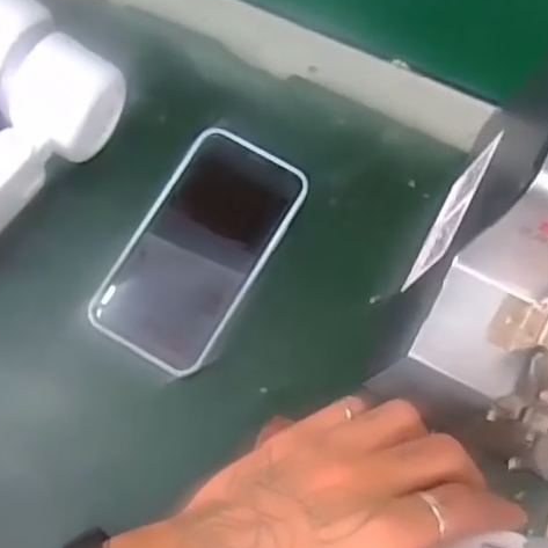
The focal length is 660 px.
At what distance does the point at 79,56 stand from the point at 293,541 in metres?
0.278

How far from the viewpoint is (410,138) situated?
1.442ft

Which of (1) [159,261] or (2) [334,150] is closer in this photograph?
(1) [159,261]

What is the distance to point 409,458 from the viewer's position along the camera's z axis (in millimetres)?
290

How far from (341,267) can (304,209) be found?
42 mm

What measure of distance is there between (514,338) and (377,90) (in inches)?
7.63

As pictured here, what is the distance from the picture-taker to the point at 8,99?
374mm

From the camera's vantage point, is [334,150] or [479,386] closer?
[479,386]

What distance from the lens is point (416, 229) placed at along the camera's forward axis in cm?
43.7

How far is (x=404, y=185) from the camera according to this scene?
438mm

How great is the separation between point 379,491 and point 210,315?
151mm

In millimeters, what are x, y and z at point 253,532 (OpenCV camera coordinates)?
(-8, 108, 267)

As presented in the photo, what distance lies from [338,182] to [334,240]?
0.114ft

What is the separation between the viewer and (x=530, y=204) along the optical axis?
288 millimetres

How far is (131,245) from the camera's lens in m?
0.388

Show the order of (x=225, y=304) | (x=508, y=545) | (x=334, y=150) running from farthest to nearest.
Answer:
(x=334, y=150) > (x=225, y=304) > (x=508, y=545)

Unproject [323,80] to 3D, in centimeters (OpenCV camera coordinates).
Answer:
(2.7, -11.7, 45.2)

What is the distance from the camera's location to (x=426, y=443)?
30.0 cm

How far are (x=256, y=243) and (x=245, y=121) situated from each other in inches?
3.19

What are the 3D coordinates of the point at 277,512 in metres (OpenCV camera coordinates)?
(0.002, 0.100, 0.272)

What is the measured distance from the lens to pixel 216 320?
15.08 inches

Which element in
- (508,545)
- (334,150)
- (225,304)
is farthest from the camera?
(334,150)
